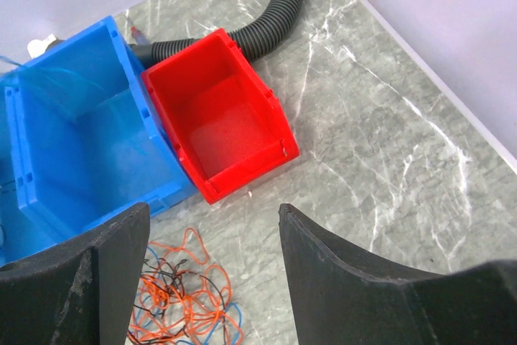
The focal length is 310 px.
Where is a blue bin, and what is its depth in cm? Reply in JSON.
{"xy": [96, 164], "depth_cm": 44.9}
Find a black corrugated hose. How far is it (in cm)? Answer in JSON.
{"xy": [259, 37], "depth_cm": 42.5}
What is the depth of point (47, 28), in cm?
55.1
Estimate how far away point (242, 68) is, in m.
0.36
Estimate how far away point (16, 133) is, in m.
0.35
